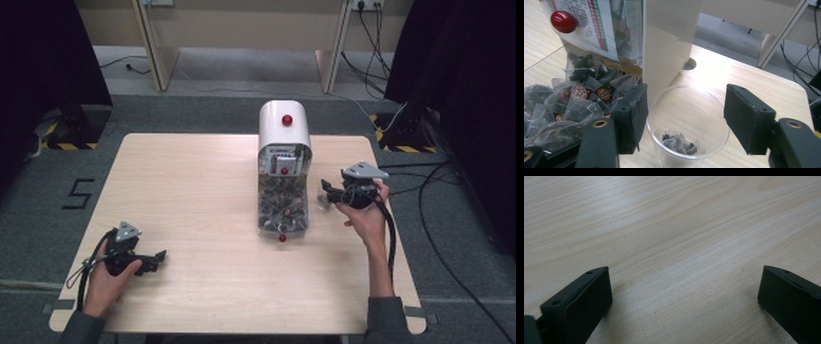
Operator: Would you say the point at (793,126) is behind the white dispenser box at (664,52), depth-wise, from the camera's view?
Robot: No.
Operator: Would you say the point at (600,48) is behind the point at (716,49), depth-wise, from the camera's view?
Robot: No.
Operator: Would you say the point at (814,44) is behind the point at (639,25), depth-wise, from the camera's view?
Robot: Yes.
Operator: Would you say the point at (584,78) is behind the point at (759,21), depth-wise, from the camera's view?
Robot: No.
